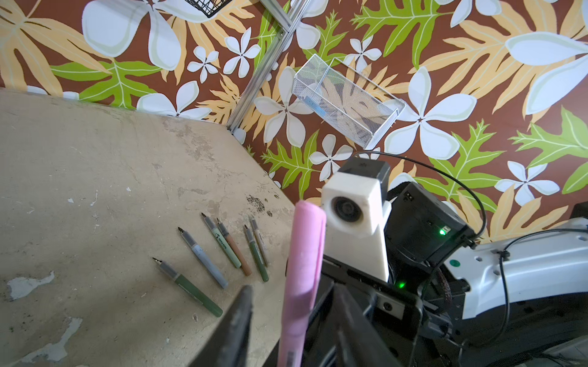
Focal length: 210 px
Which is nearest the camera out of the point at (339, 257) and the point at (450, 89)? the point at (339, 257)
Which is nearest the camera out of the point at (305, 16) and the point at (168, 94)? the point at (168, 94)
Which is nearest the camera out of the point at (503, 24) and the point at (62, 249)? the point at (62, 249)
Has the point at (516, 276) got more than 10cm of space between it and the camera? yes
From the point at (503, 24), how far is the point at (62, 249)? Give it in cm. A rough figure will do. about 88cm
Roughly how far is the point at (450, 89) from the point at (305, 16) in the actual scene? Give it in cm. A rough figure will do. about 48cm
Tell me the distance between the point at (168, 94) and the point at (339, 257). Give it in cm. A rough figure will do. about 62cm
